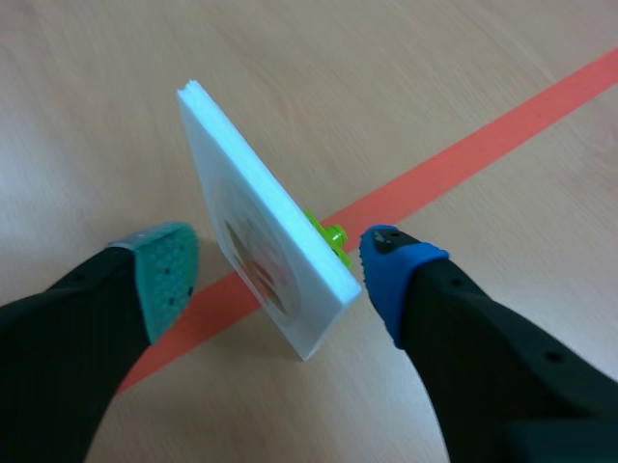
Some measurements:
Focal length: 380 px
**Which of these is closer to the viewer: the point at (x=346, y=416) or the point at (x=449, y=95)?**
point at (x=346, y=416)

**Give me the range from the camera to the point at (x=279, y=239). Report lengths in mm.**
91

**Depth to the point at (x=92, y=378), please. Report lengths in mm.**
91

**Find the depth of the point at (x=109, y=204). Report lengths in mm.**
181

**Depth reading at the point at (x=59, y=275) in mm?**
167

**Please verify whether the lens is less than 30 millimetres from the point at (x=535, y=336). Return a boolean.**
False

